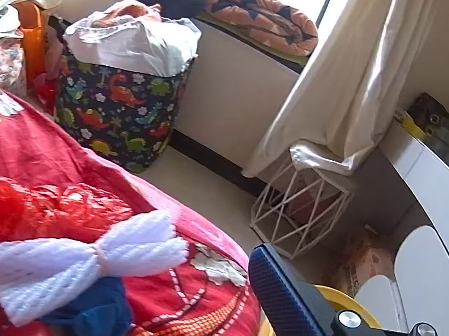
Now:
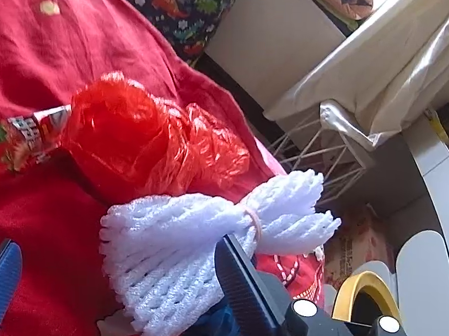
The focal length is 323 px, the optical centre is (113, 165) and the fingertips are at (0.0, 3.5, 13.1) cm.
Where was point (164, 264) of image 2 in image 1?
[26, 281]
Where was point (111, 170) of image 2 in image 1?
out of view
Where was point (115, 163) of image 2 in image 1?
out of view
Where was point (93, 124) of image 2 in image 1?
out of view
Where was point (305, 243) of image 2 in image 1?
[148, 263]
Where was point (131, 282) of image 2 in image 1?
[3, 292]
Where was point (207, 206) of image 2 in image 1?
[53, 244]
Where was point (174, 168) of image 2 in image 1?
[33, 225]
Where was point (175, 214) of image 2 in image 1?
[27, 249]
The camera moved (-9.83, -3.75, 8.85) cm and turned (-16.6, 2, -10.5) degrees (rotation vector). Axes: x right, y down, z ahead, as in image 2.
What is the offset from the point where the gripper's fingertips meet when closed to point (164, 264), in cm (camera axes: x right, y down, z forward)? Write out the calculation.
Same point in image 1: (26, 281)
Lens distortion: too large to triangulate
Depth by eye ≈ 12.6 cm
Right of the camera ≈ 2.1 cm
Down from the camera ≈ 4.0 cm
From the fingertips = (right, down, depth) − fingertips = (2.1, 4.0, 12.6) − (0.0, 3.5, 13.1) = (2.1, 0.5, -0.5) cm
Between the fingers? maybe
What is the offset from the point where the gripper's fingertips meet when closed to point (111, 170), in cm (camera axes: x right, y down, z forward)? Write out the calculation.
Same point in image 1: out of view, so can't triangulate
Depth by eye ≈ 13.6 cm
Right of the camera = (x − centre x) × depth / focal length = (111 − 113) × 13.6 / 323 = -0.1 cm
Down from the camera = (y − centre y) × depth / focal length = (170 − 165) × 13.6 / 323 = 0.2 cm
From the fingertips = (right, down, depth) − fingertips = (-0.1, 0.2, 13.6) − (0.0, 3.5, 13.1) = (-0.1, -3.3, 0.5) cm
Between the fingers? no
